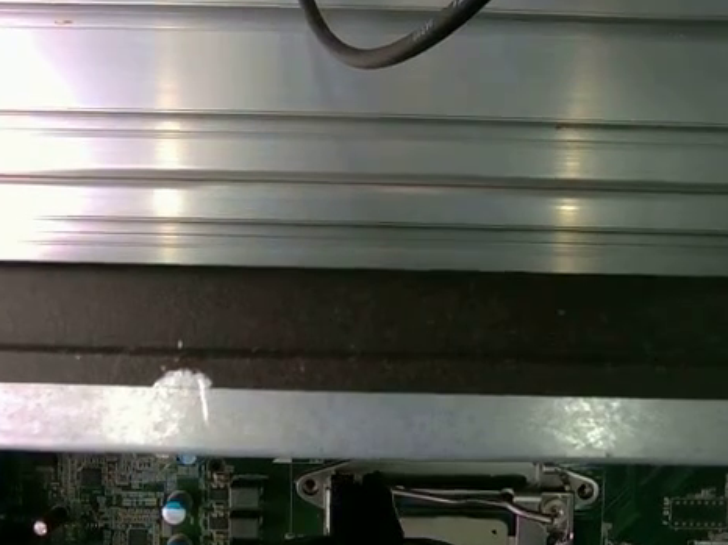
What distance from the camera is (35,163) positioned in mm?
234

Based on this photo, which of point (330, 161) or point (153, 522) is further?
point (330, 161)

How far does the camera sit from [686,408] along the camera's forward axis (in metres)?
0.063

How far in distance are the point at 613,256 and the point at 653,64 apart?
75mm

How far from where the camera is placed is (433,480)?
8.36 inches

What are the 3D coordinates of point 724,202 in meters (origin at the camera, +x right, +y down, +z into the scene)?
(0.143, -0.028, 0.254)

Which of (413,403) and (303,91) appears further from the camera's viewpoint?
(303,91)

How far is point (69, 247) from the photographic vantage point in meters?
0.242

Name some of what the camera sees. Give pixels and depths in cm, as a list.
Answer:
- cpu [463,528]: 20.6 cm

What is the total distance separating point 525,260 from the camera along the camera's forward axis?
0.252 meters

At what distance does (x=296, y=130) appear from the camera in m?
0.242

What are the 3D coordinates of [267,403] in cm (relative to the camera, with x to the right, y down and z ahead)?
(-0.9, 1.3, 6.0)

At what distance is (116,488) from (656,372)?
196 millimetres

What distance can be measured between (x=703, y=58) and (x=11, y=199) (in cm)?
27.5

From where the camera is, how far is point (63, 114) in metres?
0.233

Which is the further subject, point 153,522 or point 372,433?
point 153,522

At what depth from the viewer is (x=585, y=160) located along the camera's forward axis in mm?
249

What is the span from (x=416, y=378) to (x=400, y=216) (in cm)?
19.1
